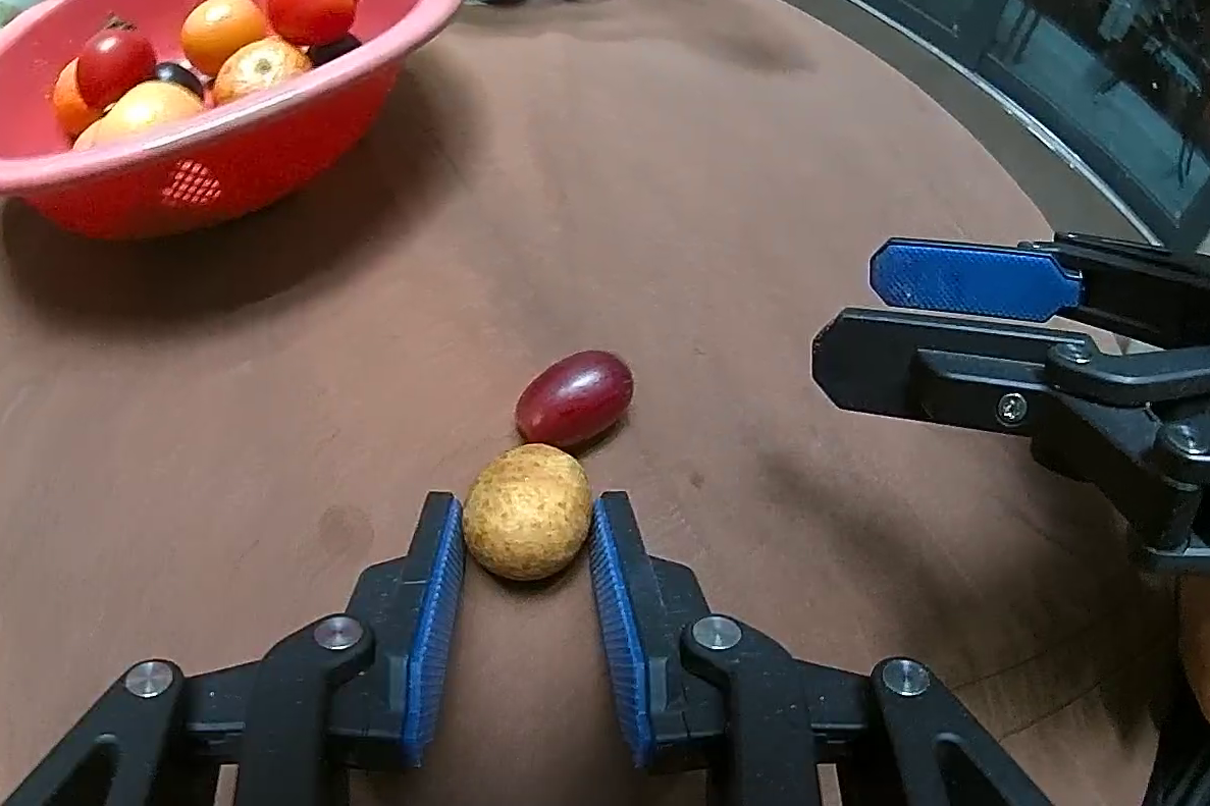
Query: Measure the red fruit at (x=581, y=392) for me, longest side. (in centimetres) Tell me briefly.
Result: 2.8 centimetres.
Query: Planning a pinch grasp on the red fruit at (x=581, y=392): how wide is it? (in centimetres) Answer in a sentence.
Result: It's about 1.9 centimetres across.
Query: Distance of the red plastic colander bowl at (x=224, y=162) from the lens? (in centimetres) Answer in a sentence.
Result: It's 14.2 centimetres away.
